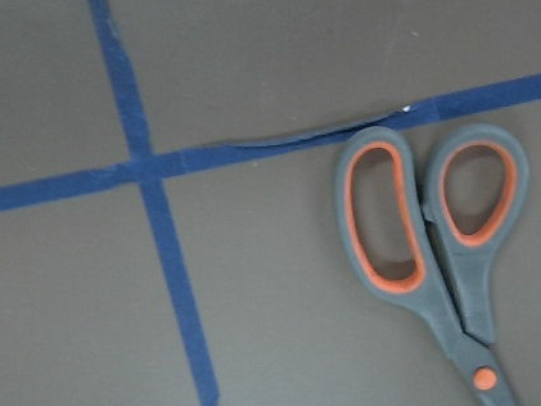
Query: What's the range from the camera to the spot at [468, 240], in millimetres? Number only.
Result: 241
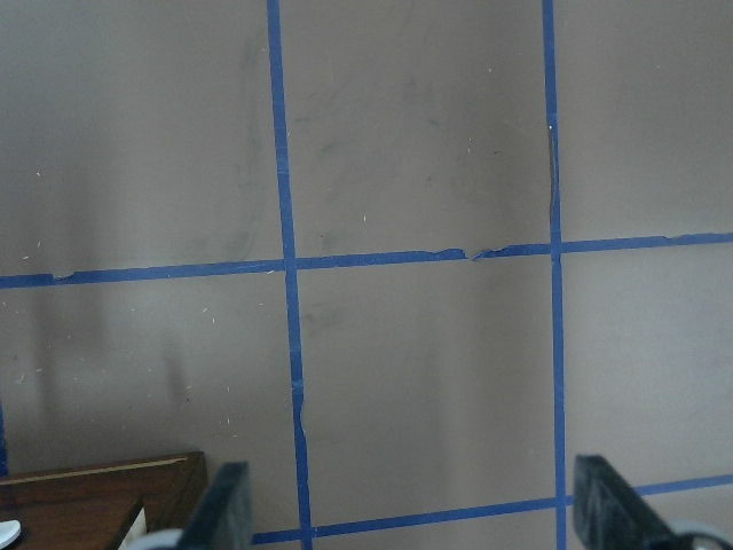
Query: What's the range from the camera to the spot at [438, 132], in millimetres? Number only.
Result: 460
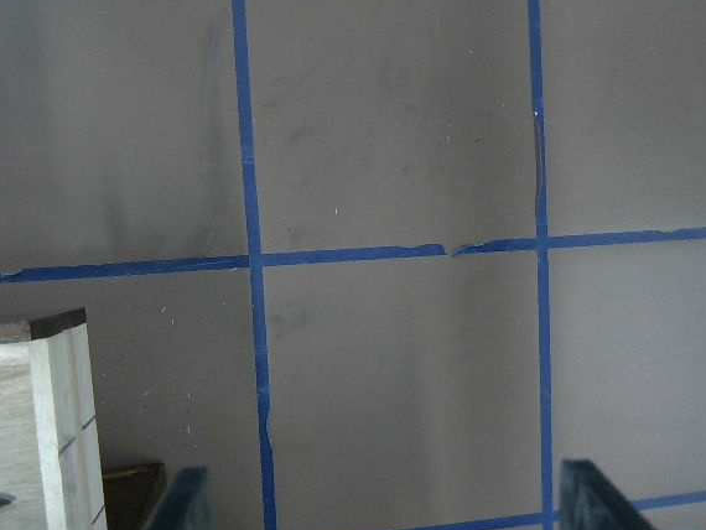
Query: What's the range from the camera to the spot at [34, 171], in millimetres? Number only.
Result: 423
